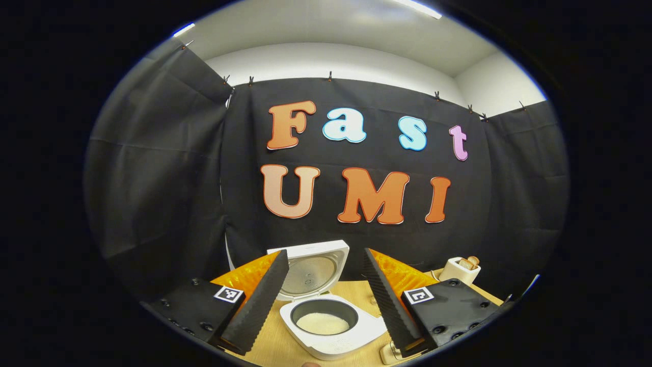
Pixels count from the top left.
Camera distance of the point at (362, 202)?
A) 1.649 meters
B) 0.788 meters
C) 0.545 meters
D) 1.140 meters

B

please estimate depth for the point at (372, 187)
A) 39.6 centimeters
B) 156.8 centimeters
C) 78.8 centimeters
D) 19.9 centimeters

C

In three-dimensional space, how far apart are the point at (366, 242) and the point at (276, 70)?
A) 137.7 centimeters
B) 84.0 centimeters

A

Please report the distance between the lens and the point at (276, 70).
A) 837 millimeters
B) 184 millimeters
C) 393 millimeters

A

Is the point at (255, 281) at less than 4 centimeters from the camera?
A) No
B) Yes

A

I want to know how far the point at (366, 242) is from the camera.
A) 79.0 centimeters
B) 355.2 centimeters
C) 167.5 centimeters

A

